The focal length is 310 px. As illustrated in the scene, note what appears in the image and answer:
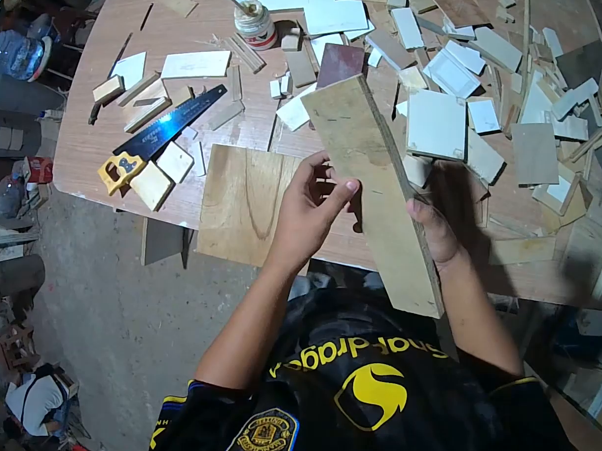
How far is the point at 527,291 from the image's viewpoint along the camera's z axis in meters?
0.642

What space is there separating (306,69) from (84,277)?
1.985 m

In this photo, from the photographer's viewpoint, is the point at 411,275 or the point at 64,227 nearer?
the point at 411,275

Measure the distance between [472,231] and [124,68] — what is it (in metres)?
1.062

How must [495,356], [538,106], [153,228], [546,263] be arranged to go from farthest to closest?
[153,228]
[546,263]
[538,106]
[495,356]

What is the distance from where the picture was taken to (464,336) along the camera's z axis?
35.6 cm

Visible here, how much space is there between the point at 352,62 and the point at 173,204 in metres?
0.551

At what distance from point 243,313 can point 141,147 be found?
57.4cm

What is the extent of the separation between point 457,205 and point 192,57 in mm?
761

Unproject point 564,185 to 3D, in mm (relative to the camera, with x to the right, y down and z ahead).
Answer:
(633, -96, 524)

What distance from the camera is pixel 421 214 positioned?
0.307 metres

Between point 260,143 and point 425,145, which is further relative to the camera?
point 260,143

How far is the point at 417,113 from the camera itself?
0.581 meters

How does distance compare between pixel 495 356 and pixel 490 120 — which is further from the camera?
pixel 490 120

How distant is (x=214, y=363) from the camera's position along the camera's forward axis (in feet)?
1.173

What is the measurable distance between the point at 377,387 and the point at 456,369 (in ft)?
0.331

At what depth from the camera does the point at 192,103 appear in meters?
0.688

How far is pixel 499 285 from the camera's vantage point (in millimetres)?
651

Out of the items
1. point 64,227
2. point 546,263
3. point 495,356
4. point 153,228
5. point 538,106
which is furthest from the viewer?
point 64,227

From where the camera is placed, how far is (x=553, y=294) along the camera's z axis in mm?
612

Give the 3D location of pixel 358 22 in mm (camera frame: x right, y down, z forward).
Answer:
(129, -486, 598)

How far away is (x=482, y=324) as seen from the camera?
343mm

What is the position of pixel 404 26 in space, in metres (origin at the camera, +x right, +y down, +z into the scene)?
(0.241, -0.483, 0.585)
